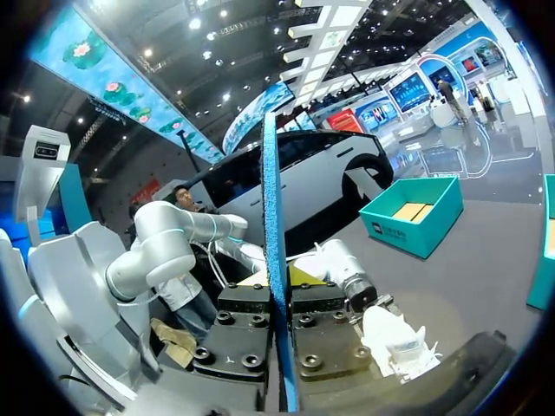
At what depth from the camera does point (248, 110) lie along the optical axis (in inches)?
242.19

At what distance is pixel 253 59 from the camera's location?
5.01 metres

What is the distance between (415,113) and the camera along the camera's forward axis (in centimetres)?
516.1

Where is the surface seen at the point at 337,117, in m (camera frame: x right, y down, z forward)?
(2.222, -3.287, 6.556)

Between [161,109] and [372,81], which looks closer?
[161,109]

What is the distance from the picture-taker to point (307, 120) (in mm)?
6500

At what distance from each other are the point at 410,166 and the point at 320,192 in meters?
3.76

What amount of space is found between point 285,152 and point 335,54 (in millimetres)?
6281

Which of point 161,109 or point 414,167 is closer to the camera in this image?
point 414,167

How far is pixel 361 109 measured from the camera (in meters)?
6.44

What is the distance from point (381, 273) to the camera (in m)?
0.52

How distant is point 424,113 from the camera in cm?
469.8

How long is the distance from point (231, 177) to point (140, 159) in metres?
5.58

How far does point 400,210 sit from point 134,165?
796.5 cm

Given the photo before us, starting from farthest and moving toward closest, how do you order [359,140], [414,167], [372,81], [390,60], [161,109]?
[372,81] → [390,60] → [161,109] → [414,167] → [359,140]

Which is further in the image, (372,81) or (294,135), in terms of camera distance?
(372,81)

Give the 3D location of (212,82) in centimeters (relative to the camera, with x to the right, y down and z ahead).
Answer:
(-244.6, -417.6, 524.8)

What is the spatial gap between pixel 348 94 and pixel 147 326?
8955 millimetres

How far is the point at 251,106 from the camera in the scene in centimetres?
616.5

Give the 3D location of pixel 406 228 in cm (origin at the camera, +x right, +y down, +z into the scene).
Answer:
(38.8, 8.8, 47.4)

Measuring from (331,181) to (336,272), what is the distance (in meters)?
2.46

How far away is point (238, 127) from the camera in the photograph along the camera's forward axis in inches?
242.52

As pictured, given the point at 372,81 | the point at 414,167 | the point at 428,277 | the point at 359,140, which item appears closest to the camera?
the point at 428,277
